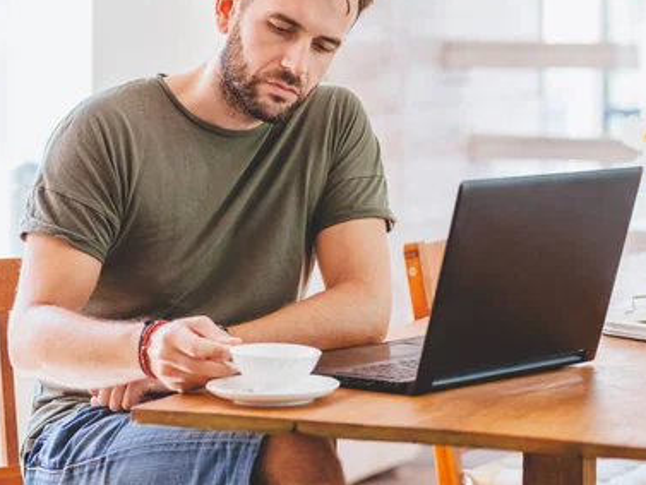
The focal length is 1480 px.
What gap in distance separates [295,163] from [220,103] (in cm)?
16

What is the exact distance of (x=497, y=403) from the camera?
160cm

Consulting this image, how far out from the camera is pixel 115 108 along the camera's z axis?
6.99 feet

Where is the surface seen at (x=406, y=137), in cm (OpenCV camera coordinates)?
(25, -31, 440)

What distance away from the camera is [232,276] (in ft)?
7.23

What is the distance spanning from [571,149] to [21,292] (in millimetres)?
2707

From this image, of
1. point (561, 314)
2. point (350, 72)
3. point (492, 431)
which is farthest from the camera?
point (350, 72)

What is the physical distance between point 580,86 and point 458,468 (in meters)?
2.72

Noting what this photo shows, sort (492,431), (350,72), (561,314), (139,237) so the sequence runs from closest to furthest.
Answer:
(492,431) < (561,314) < (139,237) < (350,72)

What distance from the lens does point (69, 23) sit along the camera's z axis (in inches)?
131

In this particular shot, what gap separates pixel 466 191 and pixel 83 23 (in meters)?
1.92

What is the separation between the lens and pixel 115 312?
2.16 metres

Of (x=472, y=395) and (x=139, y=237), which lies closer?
(x=472, y=395)

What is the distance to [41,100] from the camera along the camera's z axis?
3402 millimetres

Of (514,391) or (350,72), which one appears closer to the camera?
(514,391)

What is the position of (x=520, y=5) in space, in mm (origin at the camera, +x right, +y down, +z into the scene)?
(651, -782, 4856)

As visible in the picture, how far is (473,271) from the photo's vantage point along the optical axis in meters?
1.62

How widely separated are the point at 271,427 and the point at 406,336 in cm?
58

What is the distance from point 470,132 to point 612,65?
552 millimetres

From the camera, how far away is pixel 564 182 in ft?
5.59

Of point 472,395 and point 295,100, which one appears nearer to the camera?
point 472,395

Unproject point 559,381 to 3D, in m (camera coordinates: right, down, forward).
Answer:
(0.28, 0.16, 1.75)

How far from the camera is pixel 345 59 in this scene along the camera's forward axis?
4050 millimetres
